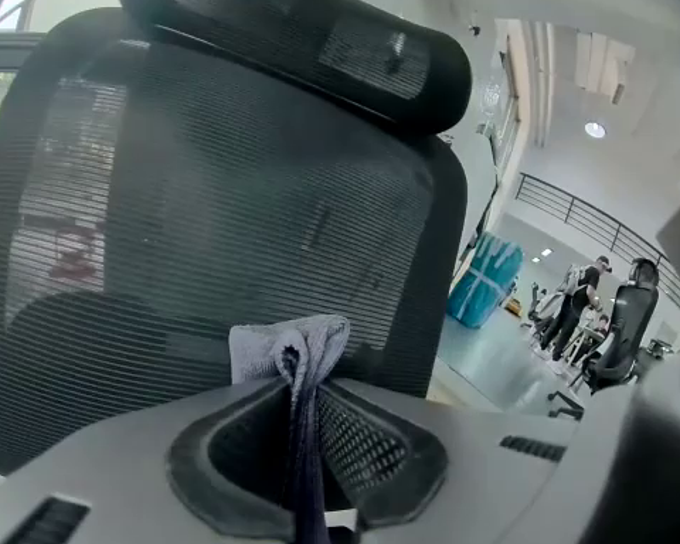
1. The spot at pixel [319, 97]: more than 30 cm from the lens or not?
no
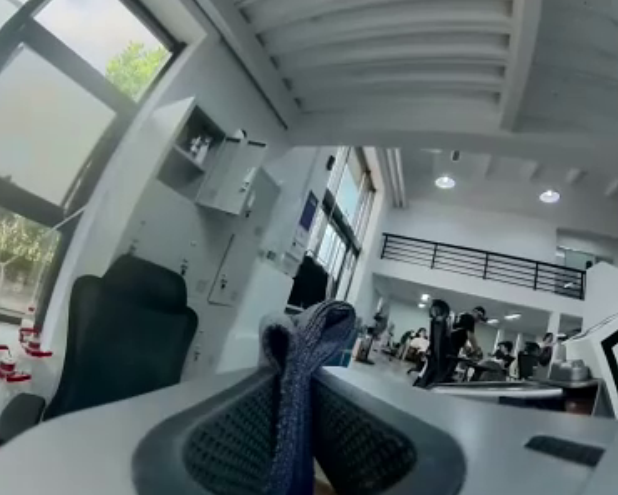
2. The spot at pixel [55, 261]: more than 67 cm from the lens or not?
yes
